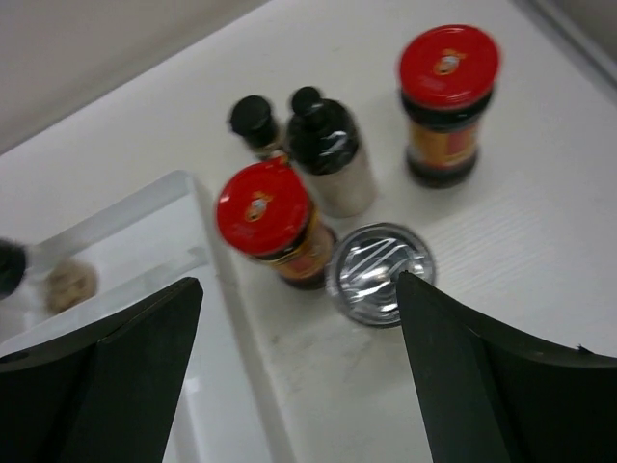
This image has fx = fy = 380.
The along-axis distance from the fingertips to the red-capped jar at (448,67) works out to sixteen centimetres.
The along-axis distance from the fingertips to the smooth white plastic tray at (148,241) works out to nineteen centimetres.
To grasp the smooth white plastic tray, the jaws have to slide left.
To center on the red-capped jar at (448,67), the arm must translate right.
